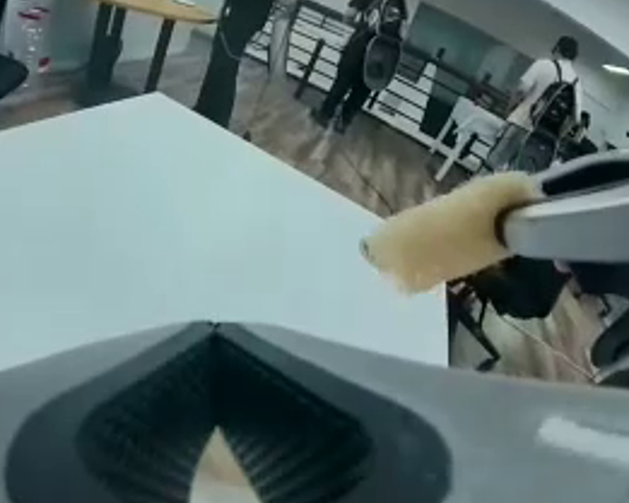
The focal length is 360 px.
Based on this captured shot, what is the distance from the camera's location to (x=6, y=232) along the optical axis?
25.7cm

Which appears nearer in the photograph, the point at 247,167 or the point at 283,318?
the point at 283,318

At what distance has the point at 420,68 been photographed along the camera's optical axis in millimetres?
3907

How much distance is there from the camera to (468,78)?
3830 millimetres

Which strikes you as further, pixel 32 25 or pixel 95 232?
pixel 32 25

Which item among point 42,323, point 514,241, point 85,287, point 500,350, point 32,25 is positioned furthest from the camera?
point 500,350

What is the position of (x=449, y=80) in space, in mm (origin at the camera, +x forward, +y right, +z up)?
(3873, 1610, 1820)

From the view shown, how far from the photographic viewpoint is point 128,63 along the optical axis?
2.321 m

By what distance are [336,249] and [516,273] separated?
1.256m

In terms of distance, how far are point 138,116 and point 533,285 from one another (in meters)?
1.520

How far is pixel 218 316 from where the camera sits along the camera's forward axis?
335mm

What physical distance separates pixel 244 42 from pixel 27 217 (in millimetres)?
1682

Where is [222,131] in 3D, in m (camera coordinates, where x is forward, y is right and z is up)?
(0.597, -0.155, 0.207)

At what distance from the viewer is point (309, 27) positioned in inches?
146.88

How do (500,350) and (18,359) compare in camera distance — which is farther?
(500,350)

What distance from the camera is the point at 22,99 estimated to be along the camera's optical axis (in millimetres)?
1418

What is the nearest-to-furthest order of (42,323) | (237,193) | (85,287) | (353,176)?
1. (42,323)
2. (85,287)
3. (237,193)
4. (353,176)

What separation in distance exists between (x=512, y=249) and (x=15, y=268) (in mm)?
351

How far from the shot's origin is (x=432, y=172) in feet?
11.807

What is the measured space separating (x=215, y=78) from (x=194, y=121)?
53.33 inches

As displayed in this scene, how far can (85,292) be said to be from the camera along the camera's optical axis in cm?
27.3

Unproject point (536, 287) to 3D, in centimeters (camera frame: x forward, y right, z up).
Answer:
(144.7, 86.5, -17.3)

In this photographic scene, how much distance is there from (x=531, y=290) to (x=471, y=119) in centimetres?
235.4
